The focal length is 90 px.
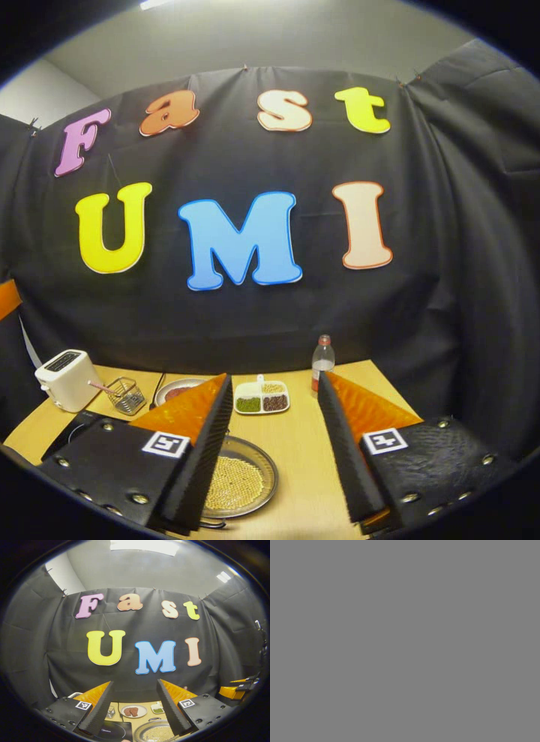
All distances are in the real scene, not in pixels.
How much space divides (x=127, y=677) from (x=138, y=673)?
109mm

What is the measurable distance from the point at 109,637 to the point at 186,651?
765 millimetres

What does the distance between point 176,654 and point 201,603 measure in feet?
3.248

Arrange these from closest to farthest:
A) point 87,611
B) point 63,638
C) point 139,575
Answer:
point 63,638 → point 87,611 → point 139,575

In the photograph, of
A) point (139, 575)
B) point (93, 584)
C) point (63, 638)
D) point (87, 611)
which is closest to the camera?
point (63, 638)

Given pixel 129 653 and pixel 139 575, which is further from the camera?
pixel 139 575

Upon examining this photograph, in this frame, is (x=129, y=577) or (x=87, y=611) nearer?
(x=87, y=611)

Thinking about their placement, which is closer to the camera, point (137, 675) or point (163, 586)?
point (137, 675)

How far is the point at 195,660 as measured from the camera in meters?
0.784

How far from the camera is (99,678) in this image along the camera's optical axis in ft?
2.288

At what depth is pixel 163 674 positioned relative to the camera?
75.1 centimetres

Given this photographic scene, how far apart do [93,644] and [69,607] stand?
2.135 ft

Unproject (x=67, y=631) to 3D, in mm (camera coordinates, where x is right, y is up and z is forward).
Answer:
(-688, 110, 730)

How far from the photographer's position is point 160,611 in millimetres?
867

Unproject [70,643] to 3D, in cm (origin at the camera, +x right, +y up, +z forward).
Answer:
(-62.0, -2.4, 71.1)

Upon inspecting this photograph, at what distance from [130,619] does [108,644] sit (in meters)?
0.329

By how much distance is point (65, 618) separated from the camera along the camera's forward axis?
76.0 cm

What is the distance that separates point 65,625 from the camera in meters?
0.740

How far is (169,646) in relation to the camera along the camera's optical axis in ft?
2.624

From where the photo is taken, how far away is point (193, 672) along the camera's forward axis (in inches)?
29.94

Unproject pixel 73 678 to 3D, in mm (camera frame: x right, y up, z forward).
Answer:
(-600, -417, 658)

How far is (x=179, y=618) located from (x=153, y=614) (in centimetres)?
30.1

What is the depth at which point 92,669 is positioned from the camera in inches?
27.60
